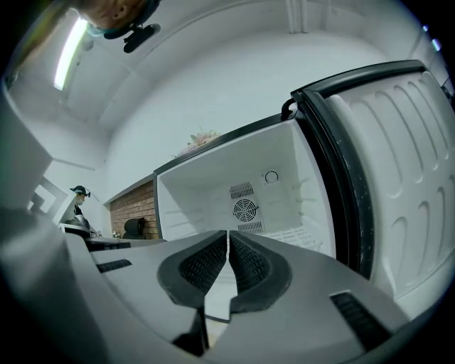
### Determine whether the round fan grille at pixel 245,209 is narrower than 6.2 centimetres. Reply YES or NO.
NO

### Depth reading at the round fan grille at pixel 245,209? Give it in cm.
Around 39.5 centimetres.

